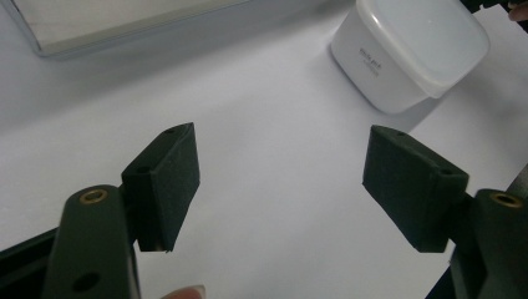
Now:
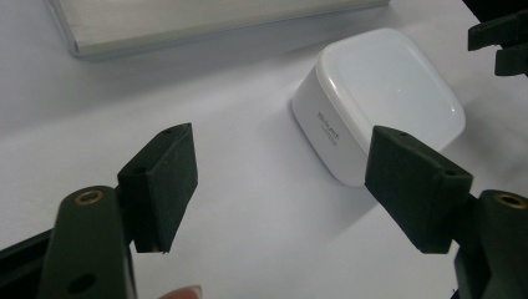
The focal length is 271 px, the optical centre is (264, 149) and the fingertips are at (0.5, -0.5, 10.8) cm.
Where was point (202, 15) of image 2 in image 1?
[172, 0]
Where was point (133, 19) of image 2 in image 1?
[98, 11]
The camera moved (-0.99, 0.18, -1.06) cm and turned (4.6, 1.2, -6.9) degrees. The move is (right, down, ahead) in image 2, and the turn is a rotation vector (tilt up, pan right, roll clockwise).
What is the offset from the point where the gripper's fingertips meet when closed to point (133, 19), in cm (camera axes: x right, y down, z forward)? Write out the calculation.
Match in image 1: (98, 11)
Lens distortion: small
Without the rotation = (98, 11) rotated by (-4.6, -1.2, 6.9) degrees = (113, 17)
Disparity in x = 113 − 133 = -20 px
Pixels from centre = 113 − 264 = -151 px
Depth = (focal length × move right − pixels from centre × move ahead) ÷ disparity = (271 × (-0.99) − (-151) × (-1.06)) ÷ (-20) = (-268.29 − 160.06) ÷ (-20) = -428.35 ÷ (-20) = 21.4 cm
Right of the camera = (x − centre x) × depth ÷ focal length = (133 − 264) × 21.4 ÷ 271 = -10.3 cm
Down from the camera = (y − centre y) × depth ÷ focal length = (19 − 149) × 21.4 ÷ 271 = -10.3 cm
Offset = (right, down, depth) − fingertips = (-10.3, -10.3, 21.4) − (0.5, -0.5, 10.8) = (-10.8, -9.8, 10.6) cm
If I closed now, would that point be between the fingertips? no
